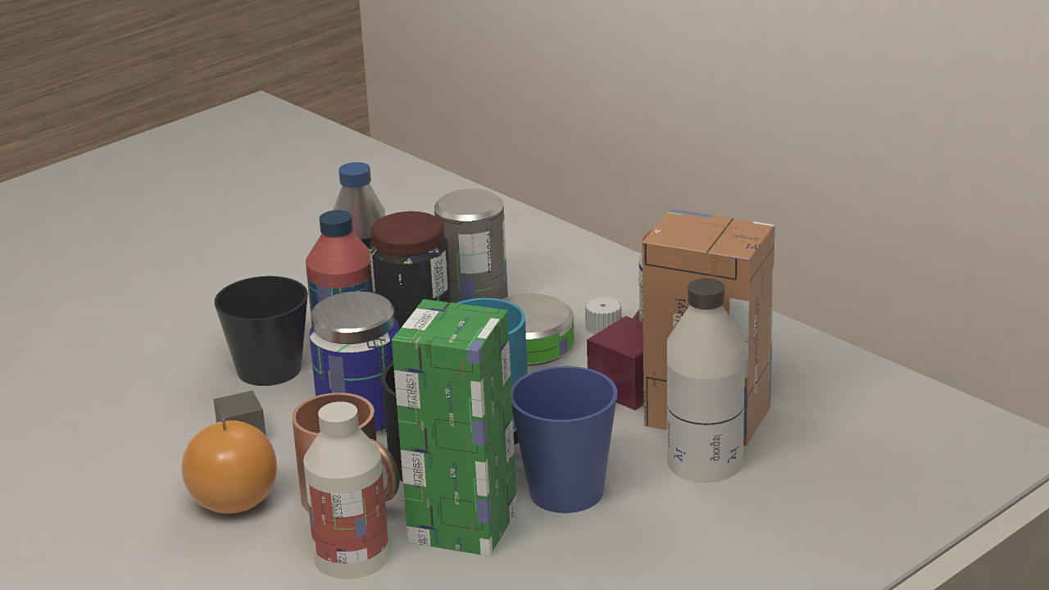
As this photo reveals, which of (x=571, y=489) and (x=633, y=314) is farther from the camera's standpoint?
(x=633, y=314)

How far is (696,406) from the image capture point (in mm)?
1642

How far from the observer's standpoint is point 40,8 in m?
5.017

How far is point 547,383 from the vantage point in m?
1.663

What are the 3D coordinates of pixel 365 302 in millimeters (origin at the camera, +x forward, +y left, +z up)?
(1749, 139, -7)

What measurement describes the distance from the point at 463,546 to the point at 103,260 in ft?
2.193

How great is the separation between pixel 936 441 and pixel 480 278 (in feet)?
1.497

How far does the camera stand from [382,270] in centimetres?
179.2

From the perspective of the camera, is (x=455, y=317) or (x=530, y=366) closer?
(x=455, y=317)

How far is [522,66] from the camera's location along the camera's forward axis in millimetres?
2363

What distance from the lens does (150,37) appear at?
4.807 metres

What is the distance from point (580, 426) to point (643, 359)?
0.154 meters

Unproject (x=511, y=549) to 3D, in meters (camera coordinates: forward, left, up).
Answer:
(1.601, 0.010, -0.204)

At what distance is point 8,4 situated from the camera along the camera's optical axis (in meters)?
5.054

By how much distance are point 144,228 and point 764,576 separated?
0.889 m

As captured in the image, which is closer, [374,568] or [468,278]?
[374,568]

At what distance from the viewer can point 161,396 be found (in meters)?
1.835
